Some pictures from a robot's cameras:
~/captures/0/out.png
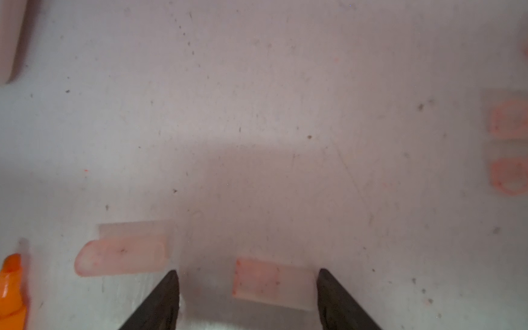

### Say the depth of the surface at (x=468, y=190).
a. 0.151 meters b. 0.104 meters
b.

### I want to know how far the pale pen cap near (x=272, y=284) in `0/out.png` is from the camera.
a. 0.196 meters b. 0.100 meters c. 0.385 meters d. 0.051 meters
b.

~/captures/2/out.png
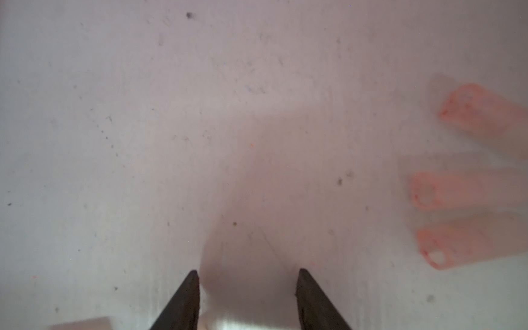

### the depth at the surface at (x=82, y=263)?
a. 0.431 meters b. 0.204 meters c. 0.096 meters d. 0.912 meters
c.

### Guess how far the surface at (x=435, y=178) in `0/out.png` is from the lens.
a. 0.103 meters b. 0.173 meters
a.

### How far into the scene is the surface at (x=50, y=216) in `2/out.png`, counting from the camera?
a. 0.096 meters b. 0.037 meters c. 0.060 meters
a.

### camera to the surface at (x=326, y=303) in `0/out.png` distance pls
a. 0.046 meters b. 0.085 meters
b.

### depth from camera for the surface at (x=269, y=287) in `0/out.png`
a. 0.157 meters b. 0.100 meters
b.

